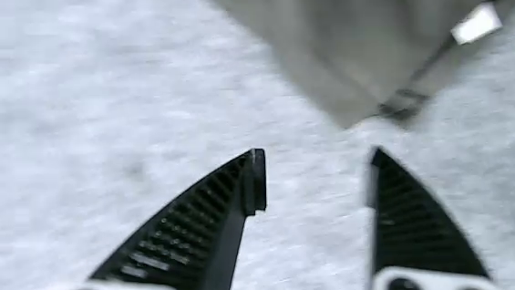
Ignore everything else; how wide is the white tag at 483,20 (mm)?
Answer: 11 mm
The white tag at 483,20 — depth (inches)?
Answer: Roughly 7 in.
